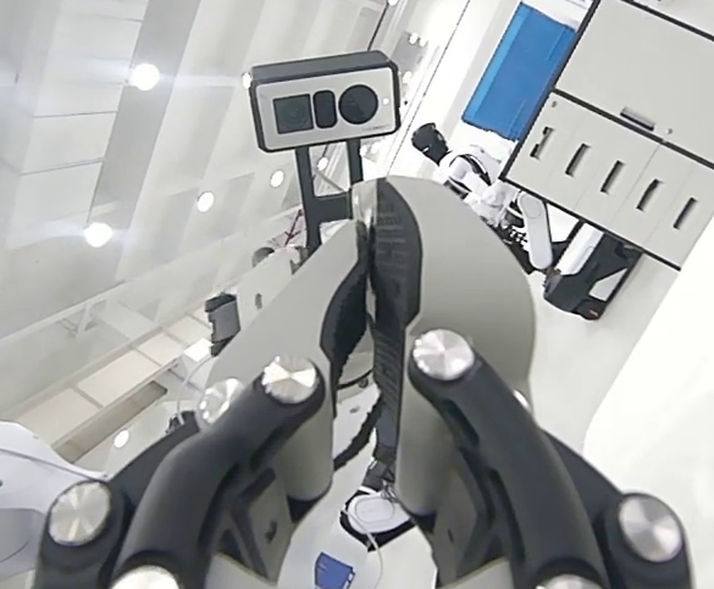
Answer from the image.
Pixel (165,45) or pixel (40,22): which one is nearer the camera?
Pixel (40,22).
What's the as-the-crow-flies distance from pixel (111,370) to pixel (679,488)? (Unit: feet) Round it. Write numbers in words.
Twenty-three feet.
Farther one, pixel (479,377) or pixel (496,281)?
Pixel (496,281).
